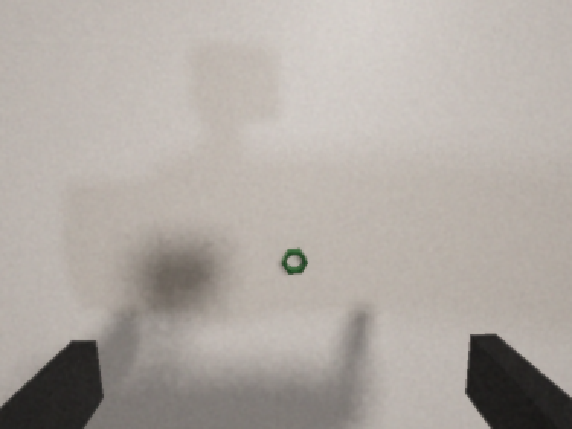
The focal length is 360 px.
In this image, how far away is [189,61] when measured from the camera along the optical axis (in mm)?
136

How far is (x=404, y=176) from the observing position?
149 mm

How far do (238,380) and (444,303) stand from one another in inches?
3.90

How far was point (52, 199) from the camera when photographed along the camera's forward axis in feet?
0.486

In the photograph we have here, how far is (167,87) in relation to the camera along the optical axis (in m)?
0.138

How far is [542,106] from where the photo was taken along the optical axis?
144mm

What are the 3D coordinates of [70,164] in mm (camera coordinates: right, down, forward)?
(-89, -21, 145)

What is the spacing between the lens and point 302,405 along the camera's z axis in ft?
0.573

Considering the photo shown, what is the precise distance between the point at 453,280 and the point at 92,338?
0.534 feet

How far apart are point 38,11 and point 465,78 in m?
0.166

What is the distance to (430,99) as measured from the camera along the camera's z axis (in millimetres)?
142

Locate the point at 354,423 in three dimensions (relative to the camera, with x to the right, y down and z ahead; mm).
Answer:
(32, 98, 178)

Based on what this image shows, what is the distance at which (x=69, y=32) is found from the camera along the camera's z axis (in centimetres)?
13.2

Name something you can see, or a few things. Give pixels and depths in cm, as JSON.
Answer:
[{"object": "nut", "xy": [298, 267], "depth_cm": 15.5}]
